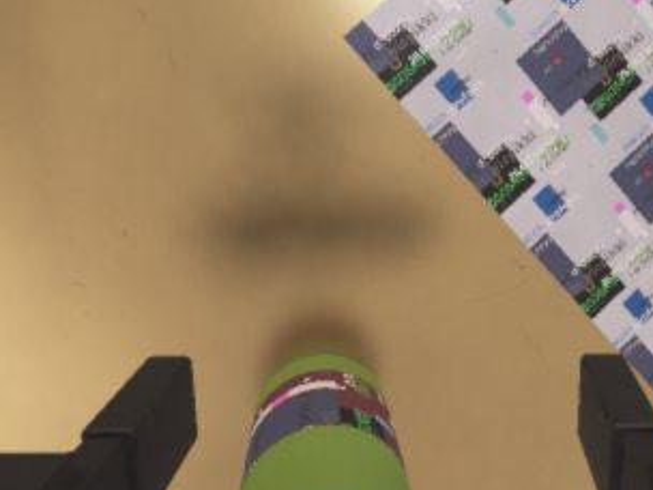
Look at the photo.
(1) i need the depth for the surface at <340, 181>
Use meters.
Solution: 0.240 metres
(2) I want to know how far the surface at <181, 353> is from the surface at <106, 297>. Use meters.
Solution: 0.029 metres
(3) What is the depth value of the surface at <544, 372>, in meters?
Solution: 0.254 metres
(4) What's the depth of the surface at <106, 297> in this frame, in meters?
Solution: 0.245 metres
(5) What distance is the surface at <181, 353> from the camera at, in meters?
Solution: 0.249 metres
